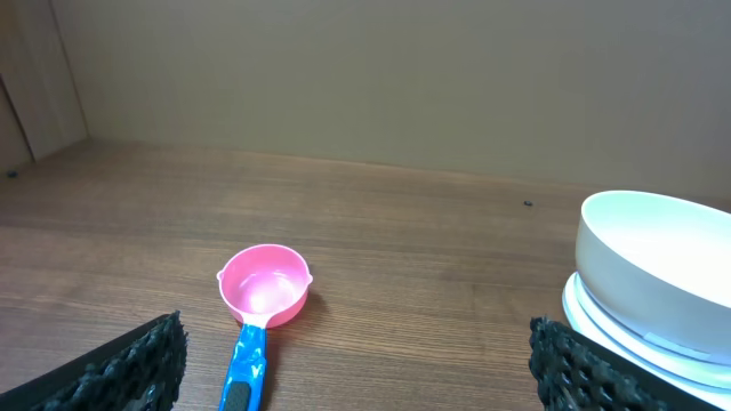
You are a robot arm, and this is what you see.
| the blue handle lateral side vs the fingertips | left |
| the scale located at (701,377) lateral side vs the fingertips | right |
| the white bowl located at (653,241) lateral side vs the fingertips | right |
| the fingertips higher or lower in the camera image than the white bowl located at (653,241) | lower |
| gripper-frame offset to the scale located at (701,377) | right by 236 millimetres, down by 149 millimetres and forward by 109 millimetres |
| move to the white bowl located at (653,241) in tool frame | right by 280 millimetres, down by 116 millimetres and forward by 236 millimetres |
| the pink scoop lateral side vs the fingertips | left |
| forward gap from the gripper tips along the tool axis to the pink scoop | 195 millimetres |
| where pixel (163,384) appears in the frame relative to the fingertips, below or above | below |
